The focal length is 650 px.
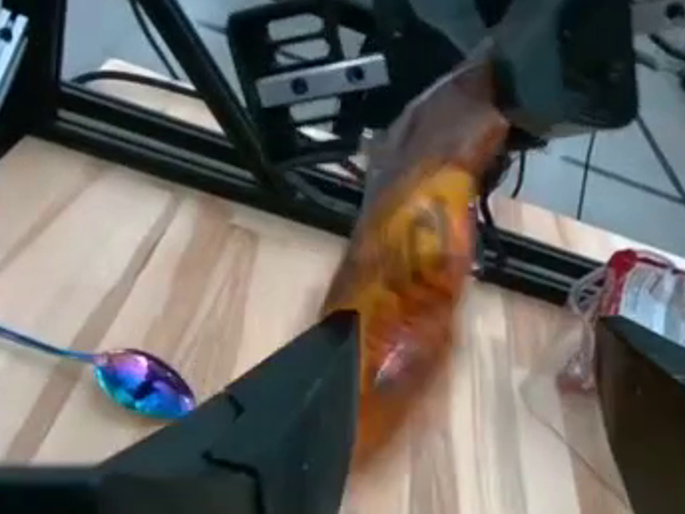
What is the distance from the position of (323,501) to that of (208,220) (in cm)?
51.5

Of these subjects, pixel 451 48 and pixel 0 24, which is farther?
pixel 0 24

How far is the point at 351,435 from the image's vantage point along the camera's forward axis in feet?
0.32

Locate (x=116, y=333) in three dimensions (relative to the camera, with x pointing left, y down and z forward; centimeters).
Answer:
(15.2, 5.2, 46.5)

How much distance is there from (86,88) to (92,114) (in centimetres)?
3.0

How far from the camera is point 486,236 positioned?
65.6 cm

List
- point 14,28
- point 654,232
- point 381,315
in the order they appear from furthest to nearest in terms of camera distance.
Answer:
point 654,232 → point 14,28 → point 381,315

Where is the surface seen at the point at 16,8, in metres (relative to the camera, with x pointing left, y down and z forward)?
(0.251, -0.193, 0.525)

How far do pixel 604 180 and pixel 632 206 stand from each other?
0.20 m

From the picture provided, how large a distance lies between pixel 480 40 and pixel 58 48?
503 mm

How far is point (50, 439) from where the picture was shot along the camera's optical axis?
39.6 centimetres

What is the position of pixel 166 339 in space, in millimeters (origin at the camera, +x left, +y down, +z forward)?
(121, 57, 472)

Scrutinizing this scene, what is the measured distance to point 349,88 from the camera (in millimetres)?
218

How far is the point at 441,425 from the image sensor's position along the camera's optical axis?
0.48 meters

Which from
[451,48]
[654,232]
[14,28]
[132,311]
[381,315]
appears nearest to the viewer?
[381,315]

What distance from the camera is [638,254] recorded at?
51.1cm

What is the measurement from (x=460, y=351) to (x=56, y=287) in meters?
0.31

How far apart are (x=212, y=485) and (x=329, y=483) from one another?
1.47 inches

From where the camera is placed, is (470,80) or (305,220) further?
(305,220)

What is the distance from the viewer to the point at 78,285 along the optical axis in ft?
1.60

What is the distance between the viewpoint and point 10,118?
1.855 ft

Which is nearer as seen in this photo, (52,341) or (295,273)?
(52,341)

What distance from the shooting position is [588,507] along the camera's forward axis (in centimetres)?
46.5
